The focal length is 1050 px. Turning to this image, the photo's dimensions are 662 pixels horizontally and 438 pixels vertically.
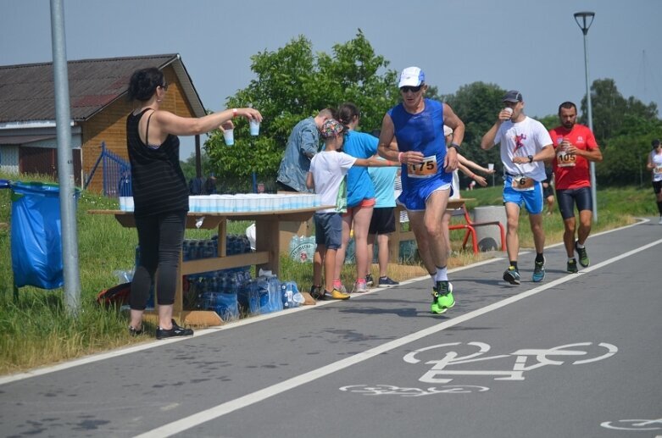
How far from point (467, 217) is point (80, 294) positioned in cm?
1018

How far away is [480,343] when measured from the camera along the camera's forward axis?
317 inches

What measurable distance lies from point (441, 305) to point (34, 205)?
3.81 metres

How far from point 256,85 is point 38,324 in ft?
167

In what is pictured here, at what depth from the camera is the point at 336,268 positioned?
1177 cm

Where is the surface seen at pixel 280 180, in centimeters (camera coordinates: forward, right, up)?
(1398, -67, 52)

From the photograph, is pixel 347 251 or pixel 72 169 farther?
pixel 347 251

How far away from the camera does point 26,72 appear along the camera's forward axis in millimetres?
47188

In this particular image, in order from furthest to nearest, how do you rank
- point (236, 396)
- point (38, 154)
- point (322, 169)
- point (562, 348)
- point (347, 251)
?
point (38, 154)
point (347, 251)
point (322, 169)
point (562, 348)
point (236, 396)

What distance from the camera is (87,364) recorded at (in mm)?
7375

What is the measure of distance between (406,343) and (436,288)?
6.26 ft

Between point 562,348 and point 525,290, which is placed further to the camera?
point 525,290

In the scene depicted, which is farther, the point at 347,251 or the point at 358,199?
the point at 347,251

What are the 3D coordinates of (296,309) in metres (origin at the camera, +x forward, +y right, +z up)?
(10.69, -0.35, -0.93)

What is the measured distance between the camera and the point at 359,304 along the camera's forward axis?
36.3 ft

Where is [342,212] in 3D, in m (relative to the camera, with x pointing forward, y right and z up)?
(11.55, 0.12, 0.07)

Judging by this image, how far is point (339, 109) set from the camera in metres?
12.2

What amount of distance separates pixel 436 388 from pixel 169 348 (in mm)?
2557

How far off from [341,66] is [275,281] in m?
47.0

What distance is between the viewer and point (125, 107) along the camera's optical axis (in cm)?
4406

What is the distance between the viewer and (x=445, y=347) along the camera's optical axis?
7895 millimetres

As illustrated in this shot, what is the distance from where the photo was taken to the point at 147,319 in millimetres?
9344

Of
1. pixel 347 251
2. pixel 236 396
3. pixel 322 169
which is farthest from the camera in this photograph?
pixel 347 251
